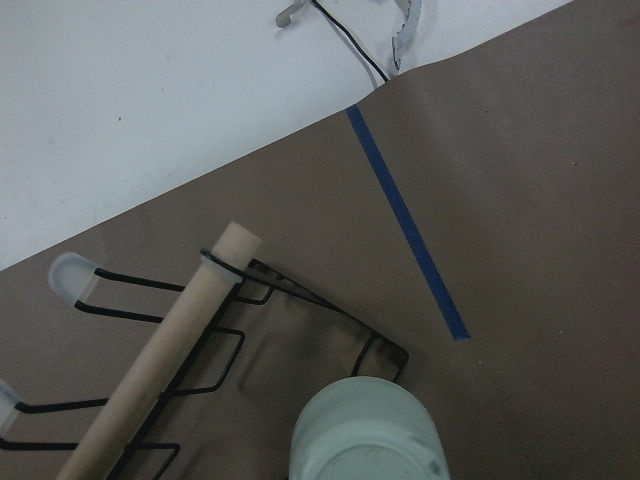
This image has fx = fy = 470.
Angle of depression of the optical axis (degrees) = 71
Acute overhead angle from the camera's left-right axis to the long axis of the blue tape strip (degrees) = 68
